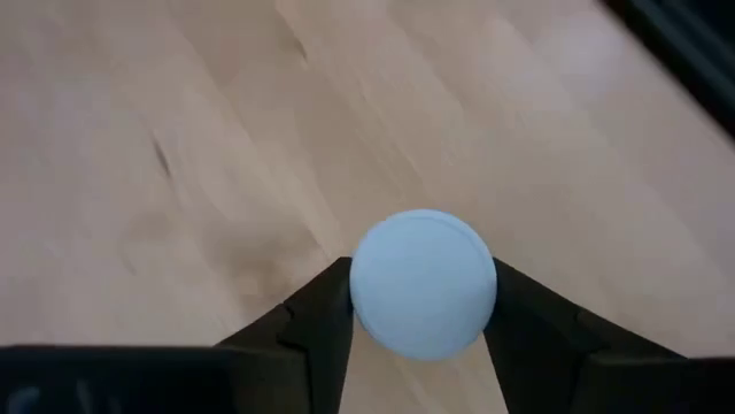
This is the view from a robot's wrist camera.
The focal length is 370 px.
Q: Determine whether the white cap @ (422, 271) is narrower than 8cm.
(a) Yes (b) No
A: a
